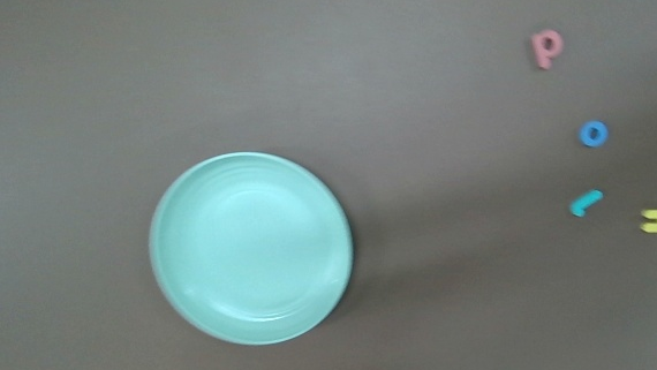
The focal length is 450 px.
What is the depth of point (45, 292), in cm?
47.3
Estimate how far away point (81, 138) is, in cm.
43.9
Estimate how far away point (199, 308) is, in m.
0.463
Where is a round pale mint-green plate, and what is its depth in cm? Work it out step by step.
Position in the image: (251, 248)
Opposite edges: (150, 248), (352, 248)
Size in the image = 352 - 150 = 202 px
Actual size ≈ 19.9 cm
Depth = focal length · actual size / size in the image = 450 · 19.9 / 202 = 44.3 cm
